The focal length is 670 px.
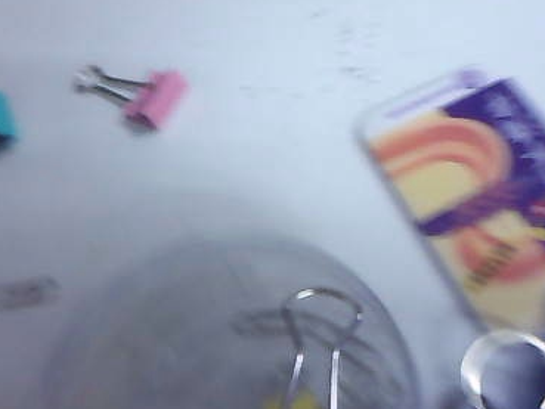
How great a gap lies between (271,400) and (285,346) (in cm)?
1.9

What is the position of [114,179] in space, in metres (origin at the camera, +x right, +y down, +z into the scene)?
(-0.065, -0.011, 0.288)

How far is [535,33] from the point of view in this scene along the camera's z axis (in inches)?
11.47

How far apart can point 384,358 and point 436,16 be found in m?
0.164

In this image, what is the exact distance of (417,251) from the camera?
9.81 inches

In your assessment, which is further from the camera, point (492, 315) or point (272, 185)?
point (272, 185)

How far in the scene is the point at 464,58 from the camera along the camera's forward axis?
291 millimetres

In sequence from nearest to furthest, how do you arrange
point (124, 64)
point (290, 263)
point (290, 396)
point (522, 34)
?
point (290, 396) < point (290, 263) < point (522, 34) < point (124, 64)

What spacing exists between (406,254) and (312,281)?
0.037 meters

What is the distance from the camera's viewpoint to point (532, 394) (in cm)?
21.0

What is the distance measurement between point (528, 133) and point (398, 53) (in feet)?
0.234

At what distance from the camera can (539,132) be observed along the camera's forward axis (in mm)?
261

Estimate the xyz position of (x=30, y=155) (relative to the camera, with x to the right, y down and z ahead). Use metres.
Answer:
(-0.102, -0.021, 0.301)

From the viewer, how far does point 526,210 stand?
245 millimetres

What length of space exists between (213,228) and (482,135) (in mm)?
114

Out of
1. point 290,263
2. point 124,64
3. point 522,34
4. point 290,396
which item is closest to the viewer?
point 290,396

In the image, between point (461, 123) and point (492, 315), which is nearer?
point (492, 315)

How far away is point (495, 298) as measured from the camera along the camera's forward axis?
0.755 feet

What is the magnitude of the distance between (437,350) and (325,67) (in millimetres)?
137

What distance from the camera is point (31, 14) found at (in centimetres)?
34.3

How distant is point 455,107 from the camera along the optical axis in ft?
0.897

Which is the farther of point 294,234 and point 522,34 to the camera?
point 522,34

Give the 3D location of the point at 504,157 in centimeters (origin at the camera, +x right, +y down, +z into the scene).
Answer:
(9.2, -1.9, 25.8)
